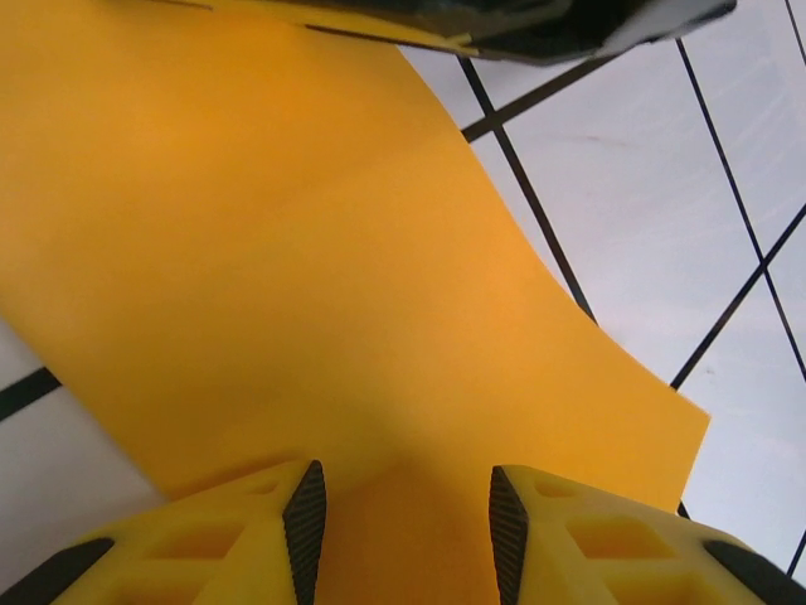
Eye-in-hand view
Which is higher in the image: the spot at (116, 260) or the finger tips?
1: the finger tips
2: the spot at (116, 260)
2
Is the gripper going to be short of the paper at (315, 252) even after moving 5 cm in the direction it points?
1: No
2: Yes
1
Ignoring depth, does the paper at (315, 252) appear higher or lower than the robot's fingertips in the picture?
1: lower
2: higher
2
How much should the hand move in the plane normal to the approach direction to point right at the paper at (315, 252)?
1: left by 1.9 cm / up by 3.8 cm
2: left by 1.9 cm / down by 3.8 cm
1
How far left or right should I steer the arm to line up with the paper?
left by 1.9 cm
